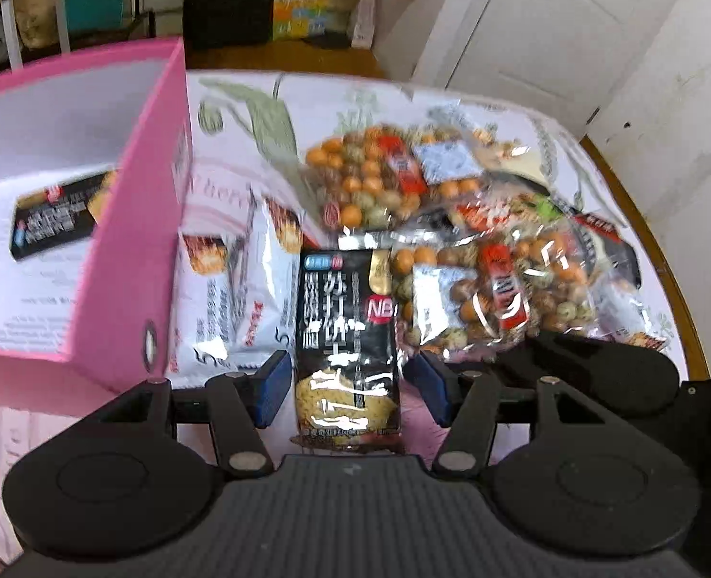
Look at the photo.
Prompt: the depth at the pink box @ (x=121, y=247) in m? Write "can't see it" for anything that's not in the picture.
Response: 0.114

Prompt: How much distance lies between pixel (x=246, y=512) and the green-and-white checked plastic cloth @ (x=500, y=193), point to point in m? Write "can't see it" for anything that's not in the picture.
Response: can't see it

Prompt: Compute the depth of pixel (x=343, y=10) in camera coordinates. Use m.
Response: 1.299

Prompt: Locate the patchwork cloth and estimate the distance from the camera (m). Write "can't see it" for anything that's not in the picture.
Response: can't see it

